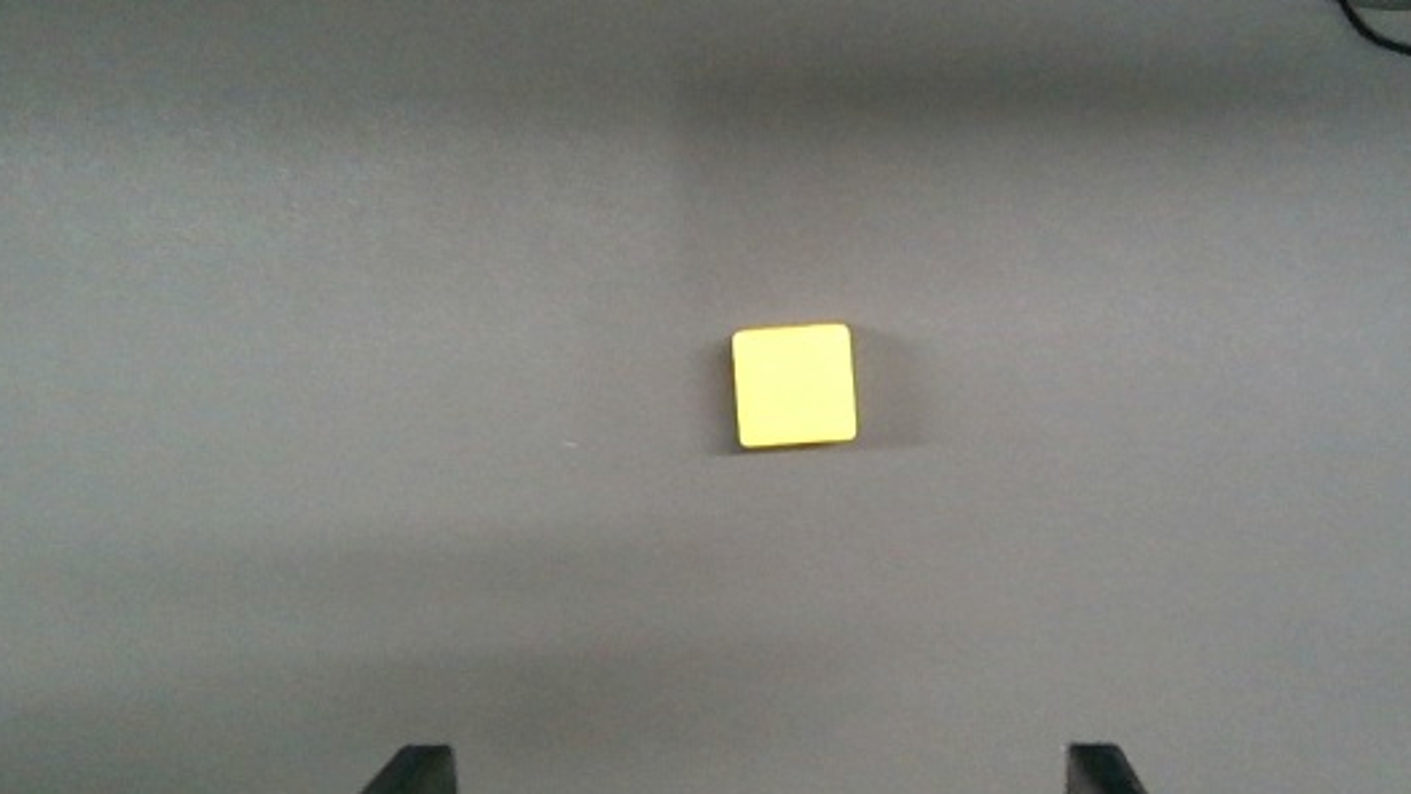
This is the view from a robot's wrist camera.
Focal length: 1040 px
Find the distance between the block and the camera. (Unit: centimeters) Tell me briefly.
44.7 cm or so.
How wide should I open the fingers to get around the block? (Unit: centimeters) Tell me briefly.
Somewhere near 5.1 cm.
